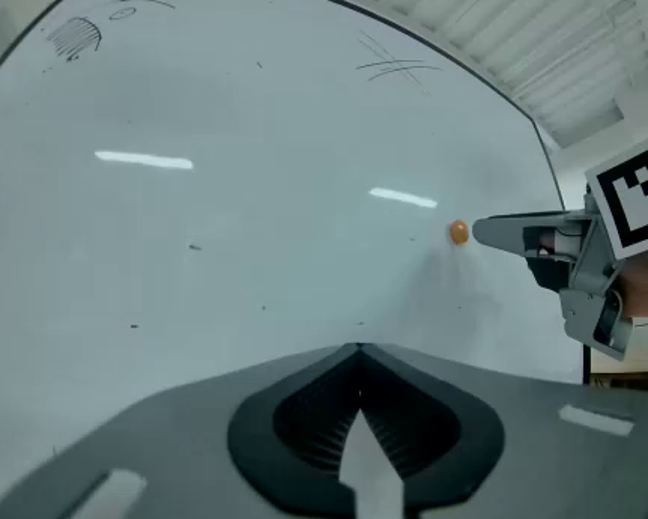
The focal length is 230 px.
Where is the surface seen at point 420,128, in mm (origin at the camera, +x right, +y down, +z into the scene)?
(127, -178, 259)

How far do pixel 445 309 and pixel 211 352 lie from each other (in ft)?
0.733

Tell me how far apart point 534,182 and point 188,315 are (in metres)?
0.640

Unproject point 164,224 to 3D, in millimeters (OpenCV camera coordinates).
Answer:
(-123, -24, 160)

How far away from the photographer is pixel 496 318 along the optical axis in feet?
0.812

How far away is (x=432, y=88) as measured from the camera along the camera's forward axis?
291mm

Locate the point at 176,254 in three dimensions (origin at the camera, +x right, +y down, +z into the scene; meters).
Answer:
(-0.111, -0.002, 0.160)

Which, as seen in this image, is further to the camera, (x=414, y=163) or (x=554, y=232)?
(x=414, y=163)

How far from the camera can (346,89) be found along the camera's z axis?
23.2 cm

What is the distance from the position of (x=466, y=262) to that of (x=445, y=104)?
10.76 inches

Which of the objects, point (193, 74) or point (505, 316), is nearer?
point (193, 74)

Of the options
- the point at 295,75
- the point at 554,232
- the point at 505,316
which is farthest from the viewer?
the point at 505,316

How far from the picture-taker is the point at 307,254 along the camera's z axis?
7.44 inches

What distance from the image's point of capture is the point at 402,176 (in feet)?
0.768

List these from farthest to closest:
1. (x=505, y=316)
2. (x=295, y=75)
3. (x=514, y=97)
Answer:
(x=514, y=97)
(x=505, y=316)
(x=295, y=75)

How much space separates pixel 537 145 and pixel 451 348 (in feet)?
2.150

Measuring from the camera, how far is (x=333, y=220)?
0.201m

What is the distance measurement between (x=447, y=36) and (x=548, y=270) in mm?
2181

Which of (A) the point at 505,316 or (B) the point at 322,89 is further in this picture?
(A) the point at 505,316

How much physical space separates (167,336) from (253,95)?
22.7cm

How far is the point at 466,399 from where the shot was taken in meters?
0.059

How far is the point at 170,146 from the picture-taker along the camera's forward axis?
0.548 ft

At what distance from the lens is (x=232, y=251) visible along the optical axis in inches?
6.78
